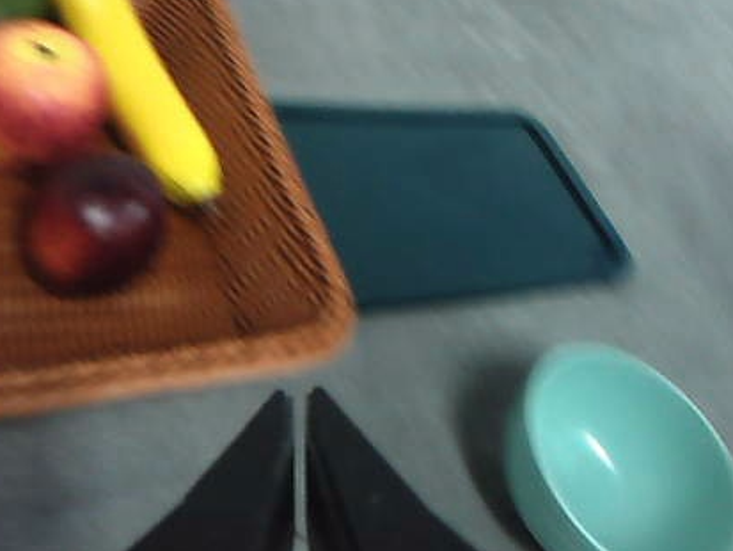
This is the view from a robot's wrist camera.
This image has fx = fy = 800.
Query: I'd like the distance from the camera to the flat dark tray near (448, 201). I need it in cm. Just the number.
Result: 53.4
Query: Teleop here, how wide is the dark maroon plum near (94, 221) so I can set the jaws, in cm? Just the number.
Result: 6.8
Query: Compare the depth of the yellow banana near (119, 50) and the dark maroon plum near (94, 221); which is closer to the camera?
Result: dark maroon plum
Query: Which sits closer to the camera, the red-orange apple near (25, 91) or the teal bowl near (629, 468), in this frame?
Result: red-orange apple
